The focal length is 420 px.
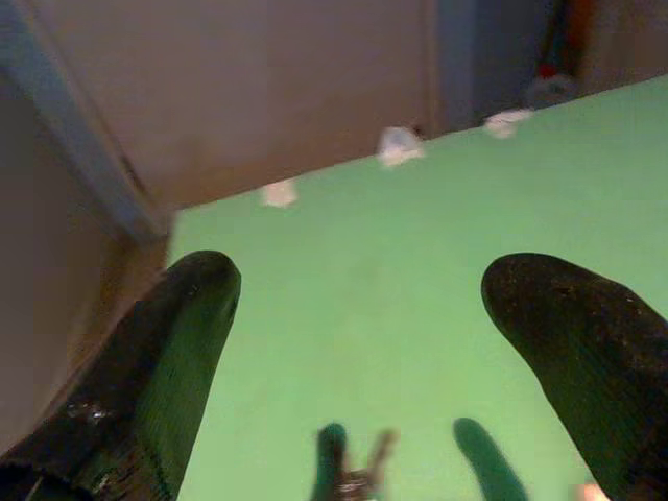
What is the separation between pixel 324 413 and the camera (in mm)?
262

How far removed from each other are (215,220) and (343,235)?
14.7 centimetres

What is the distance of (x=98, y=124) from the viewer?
1.090 metres

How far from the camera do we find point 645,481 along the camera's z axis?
0.060 metres

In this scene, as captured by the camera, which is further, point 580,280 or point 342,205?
point 342,205

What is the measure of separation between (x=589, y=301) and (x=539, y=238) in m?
0.288

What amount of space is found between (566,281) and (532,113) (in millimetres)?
468

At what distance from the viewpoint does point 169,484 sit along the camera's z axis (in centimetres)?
6.8

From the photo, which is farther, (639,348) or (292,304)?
(292,304)

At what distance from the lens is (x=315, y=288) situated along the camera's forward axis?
0.340 metres

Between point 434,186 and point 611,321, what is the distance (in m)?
0.356

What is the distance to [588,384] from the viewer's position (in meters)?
0.070

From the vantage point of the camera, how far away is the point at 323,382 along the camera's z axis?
278 mm

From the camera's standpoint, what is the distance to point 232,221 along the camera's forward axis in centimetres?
43.5

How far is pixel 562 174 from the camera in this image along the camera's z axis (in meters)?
0.387

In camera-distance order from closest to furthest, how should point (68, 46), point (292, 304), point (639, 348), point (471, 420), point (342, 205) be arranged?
point (639, 348), point (471, 420), point (292, 304), point (342, 205), point (68, 46)

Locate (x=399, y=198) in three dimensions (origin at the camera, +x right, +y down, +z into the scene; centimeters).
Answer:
(6.4, -4.5, 40.8)

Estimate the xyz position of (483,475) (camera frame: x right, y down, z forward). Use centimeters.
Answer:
(7.9, 12.1, 22.1)

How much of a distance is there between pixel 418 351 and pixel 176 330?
0.769ft

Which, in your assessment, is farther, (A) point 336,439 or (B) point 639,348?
(A) point 336,439

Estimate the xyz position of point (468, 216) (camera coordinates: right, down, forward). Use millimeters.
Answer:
(118, -25, 370)

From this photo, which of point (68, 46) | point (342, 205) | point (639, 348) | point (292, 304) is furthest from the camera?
point (68, 46)
